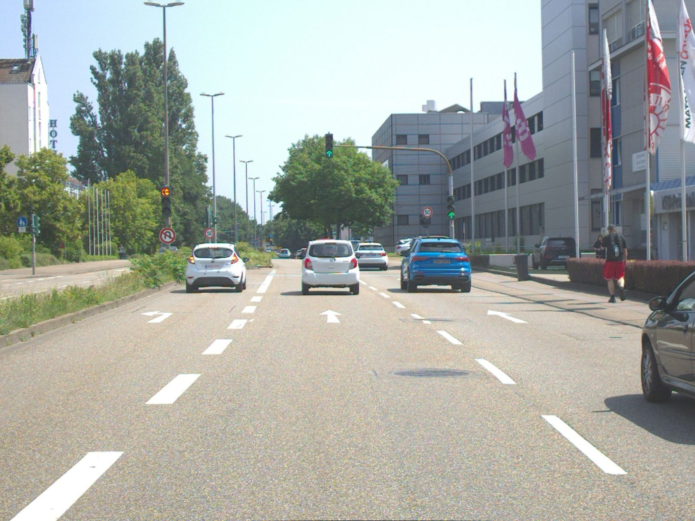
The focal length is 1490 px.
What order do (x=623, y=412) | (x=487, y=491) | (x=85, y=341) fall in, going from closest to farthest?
(x=487, y=491), (x=623, y=412), (x=85, y=341)

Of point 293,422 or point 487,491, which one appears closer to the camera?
point 487,491

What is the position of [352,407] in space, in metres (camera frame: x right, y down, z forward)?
(0.05, 1.33, 13.58)

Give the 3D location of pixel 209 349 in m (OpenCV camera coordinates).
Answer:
(-1.88, 1.21, 20.30)

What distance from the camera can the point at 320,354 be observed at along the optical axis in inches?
776

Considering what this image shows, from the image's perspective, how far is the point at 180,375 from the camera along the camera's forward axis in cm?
1659

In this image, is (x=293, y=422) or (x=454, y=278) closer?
(x=293, y=422)

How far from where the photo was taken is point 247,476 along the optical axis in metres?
9.65

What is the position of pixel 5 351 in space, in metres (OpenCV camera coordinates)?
(-4.56, 1.20, 19.93)

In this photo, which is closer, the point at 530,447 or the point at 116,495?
the point at 116,495

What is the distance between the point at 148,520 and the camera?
820 centimetres

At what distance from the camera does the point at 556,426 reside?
1239 centimetres

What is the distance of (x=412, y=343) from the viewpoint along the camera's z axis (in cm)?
2211

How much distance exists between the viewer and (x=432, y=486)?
9.34 m

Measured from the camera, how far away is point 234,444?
36.7 feet

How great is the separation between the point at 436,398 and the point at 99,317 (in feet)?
49.0

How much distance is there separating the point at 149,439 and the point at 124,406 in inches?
91.5

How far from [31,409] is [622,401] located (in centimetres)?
558

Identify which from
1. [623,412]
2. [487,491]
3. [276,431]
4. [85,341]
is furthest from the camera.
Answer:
[85,341]

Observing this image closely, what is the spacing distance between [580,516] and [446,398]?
6142 millimetres

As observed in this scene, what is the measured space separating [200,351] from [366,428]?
8500 mm

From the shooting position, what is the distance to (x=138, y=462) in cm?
1023

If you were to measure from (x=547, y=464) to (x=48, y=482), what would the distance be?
134 inches
